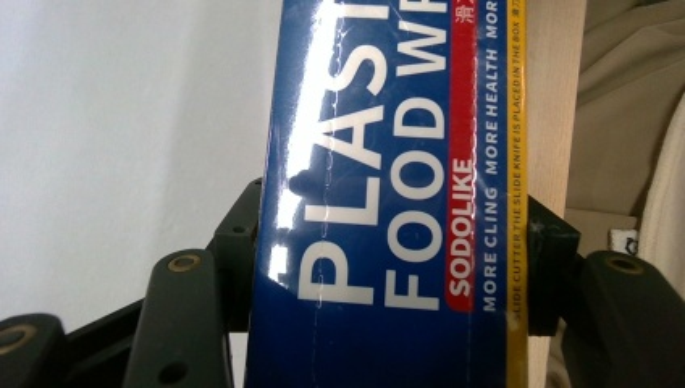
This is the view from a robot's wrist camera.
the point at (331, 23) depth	6.9 cm
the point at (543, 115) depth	19.8 cm
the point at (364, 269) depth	6.5 cm
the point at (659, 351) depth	4.9 cm
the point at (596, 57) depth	21.0 cm
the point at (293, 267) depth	6.6 cm
